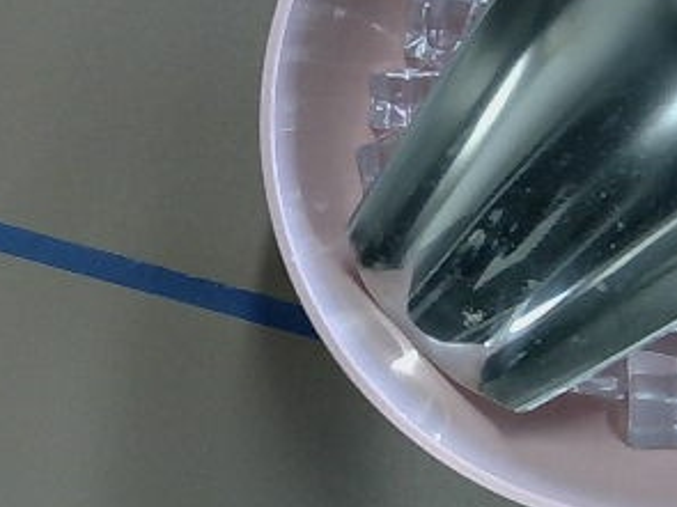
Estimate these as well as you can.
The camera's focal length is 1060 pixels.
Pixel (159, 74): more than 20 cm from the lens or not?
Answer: Yes
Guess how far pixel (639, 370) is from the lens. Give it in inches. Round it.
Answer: Approximately 12 in
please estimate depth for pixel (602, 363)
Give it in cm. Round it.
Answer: Approximately 28 cm
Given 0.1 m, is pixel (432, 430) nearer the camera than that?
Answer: No
